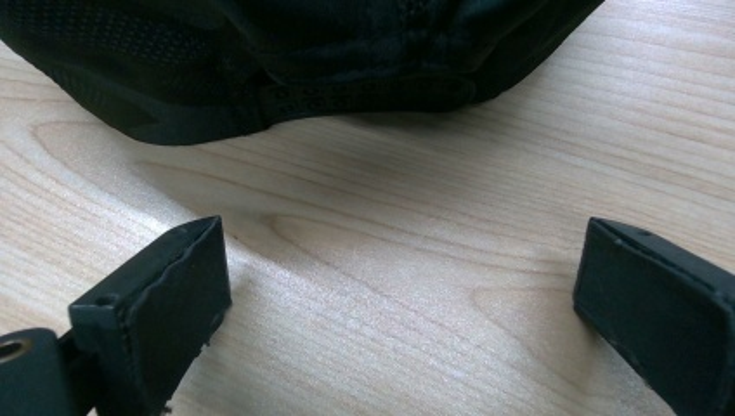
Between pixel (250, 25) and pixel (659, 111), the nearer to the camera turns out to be pixel (250, 25).
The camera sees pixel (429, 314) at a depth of 10 cm.
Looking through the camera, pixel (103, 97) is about 11 cm away.
